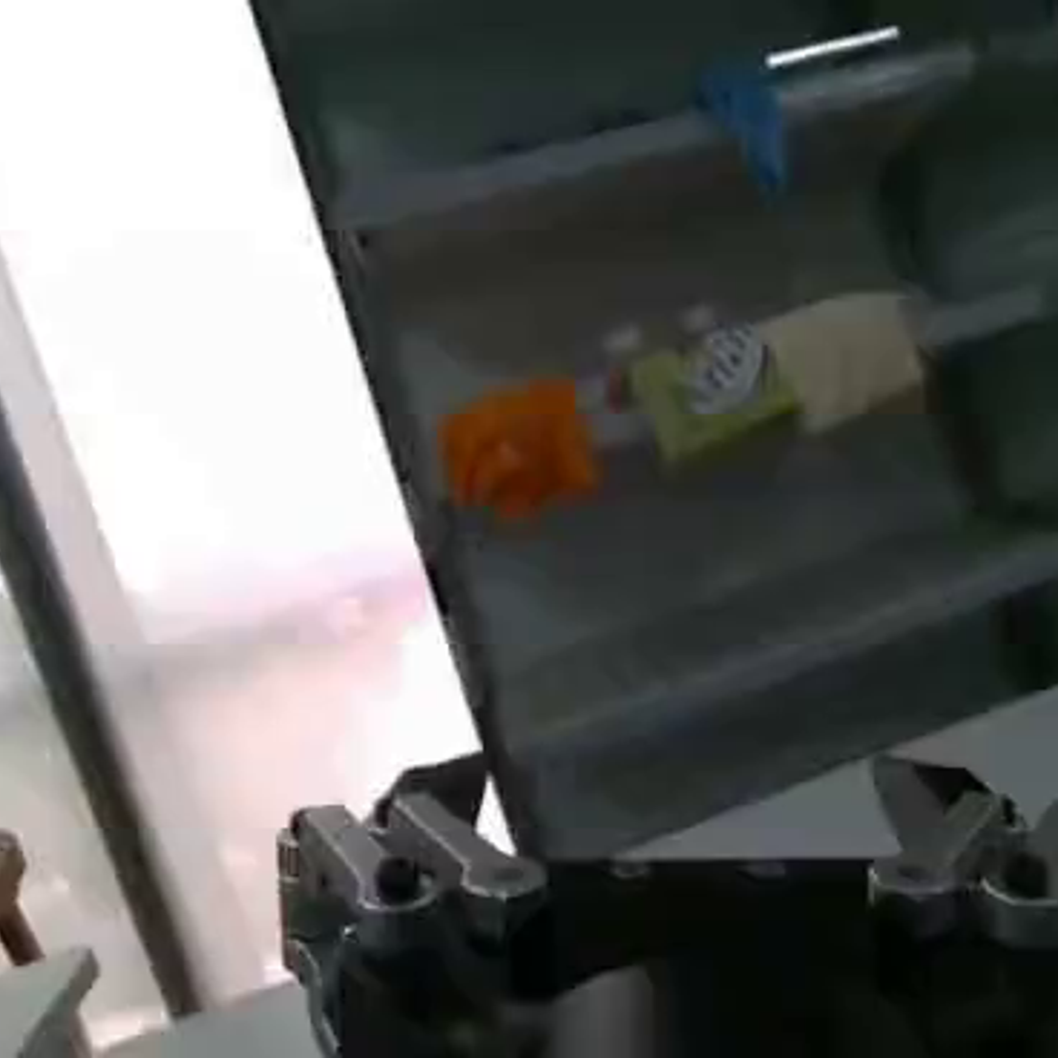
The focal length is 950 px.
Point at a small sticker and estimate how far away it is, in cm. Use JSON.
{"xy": [725, 366], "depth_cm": 121.8}
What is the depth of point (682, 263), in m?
1.592
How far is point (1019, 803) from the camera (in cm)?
58.4
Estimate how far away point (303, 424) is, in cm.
167.4
